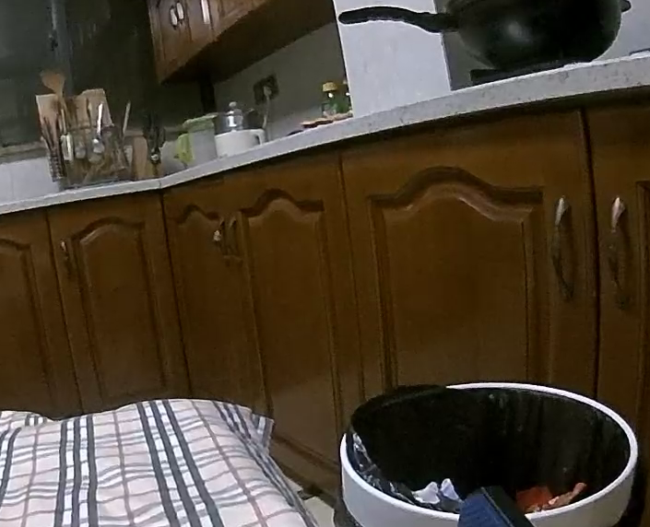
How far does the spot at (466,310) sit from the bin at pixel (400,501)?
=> 0.50 metres
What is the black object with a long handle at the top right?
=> a cooking pan
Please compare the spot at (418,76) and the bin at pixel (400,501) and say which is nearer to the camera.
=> the bin at pixel (400,501)
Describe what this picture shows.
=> A kitchen with brown wooden cabinets under a pale countertop holding utensils and a black pan, with a lined white-rimmed bin and a striped checked cloth in the foreground.
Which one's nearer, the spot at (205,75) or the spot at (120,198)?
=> the spot at (120,198)
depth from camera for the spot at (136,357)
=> 1.66 metres
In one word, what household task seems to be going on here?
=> Cleaning
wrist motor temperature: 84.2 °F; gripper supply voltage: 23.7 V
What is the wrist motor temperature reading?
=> 84.2 °F
